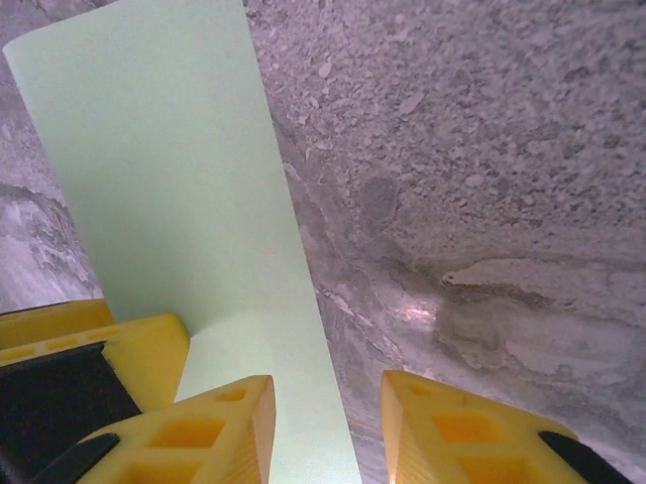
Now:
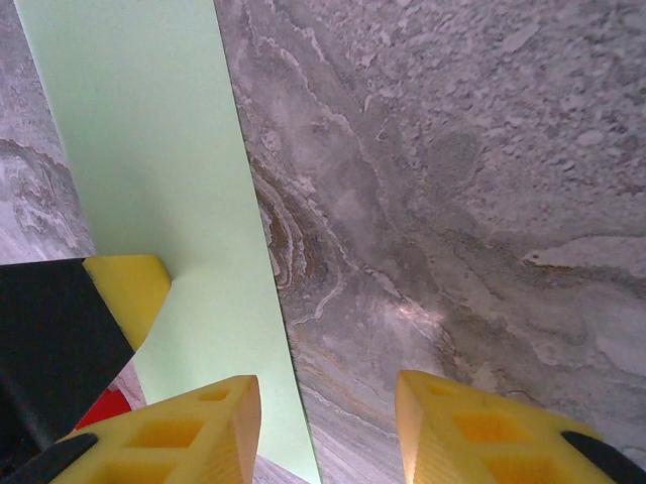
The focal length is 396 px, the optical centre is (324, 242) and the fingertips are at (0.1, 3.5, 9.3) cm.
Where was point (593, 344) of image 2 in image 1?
[504, 348]
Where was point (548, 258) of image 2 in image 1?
[460, 278]
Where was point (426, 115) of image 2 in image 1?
[353, 163]
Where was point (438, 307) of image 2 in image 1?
[384, 322]
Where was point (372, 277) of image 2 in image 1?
[331, 299]
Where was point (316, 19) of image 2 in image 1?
[261, 87]
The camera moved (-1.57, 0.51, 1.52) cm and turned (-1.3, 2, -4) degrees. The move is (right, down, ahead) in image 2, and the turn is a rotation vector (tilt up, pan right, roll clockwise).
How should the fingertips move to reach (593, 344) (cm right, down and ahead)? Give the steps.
In image 1: (504, 348)
Lens distortion: small
Corrected for the turn = (504, 348) rotated by (1.3, -2, 4) degrees = (479, 348)
Disparity in x = 479 - 593 = -114 px
Pixels from centre = 479 - 324 = 155 px
Depth = (focal length * move right - pixels from centre * move ahead) / disparity = (396 * (-1.57) - 155 * 1.52) / (-114) = (-621.72 - 235.6) / (-114) = -857.32 / (-114) = 7.5 cm
Right of the camera = (x - centre x) * depth / focal length = (593 - 324) * 7.5 / 396 = 5.1 cm
Down from the camera = (y - centre y) * depth / focal length = (344 - 242) * 7.5 / 396 = 1.9 cm
From the fingertips = (right, down, depth) - fingertips = (5.1, 1.9, 7.5) - (0.1, 3.5, 9.3) = (5.0, -1.6, -1.8) cm
Would closing now pinch that exact spot? no
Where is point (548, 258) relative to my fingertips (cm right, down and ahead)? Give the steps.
In image 1: (460, 278)
Lens distortion: small
Corrected for the turn = (460, 278) rotated by (1.3, -2, 4) degrees = (442, 277)
Disparity in x = 442 - 548 = -106 px
Pixels from centre = 442 - 324 = 118 px
Depth = (focal length * move right - pixels from centre * move ahead) / disparity = (396 * (-1.57) - 118 * 1.52) / (-106) = (-621.72 - 179.36) / (-106) = -801.08 / (-106) = 7.6 cm
Right of the camera = (x - centre x) * depth / focal length = (548 - 324) * 7.6 / 396 = 4.3 cm
Down from the camera = (y - centre y) * depth / focal length = (258 - 242) * 7.6 / 396 = 0.3 cm
From the fingertips = (right, down, depth) - fingertips = (4.3, 0.3, 7.6) - (0.1, 3.5, 9.3) = (4.2, -3.2, -1.7) cm
Would closing now pinch that exact spot? no
